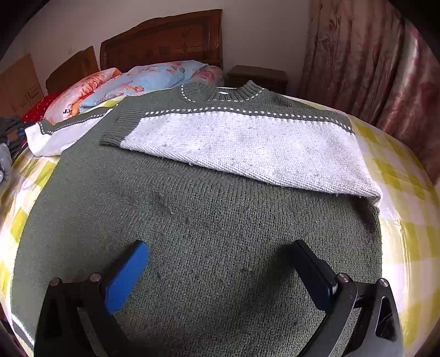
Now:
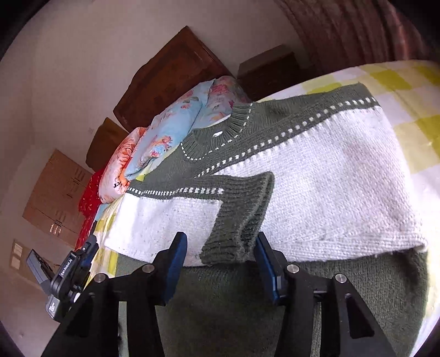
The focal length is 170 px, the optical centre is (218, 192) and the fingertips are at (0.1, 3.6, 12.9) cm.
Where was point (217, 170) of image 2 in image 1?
[222, 111]
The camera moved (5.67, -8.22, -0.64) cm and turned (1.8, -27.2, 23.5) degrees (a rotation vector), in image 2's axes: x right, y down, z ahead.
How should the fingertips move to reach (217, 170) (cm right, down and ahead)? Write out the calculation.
Same point in image 1: (222, 111)
Lens distortion: too large to triangulate
Estimated depth ≈ 18.8 cm
Right of the camera = (x − centre x) × depth ÷ focal length = (217 − 218) × 18.8 ÷ 170 = -0.1 cm
Down from the camera = (y − centre y) × depth ÷ focal length = (170 − 192) × 18.8 ÷ 170 = -2.4 cm
From the fingertips = (right, down, depth) − fingertips = (-0.1, -2.4, 18.8) − (0.1, 3.6, 12.9) = (-0.2, -6.0, 5.9) cm
Between the fingers? no
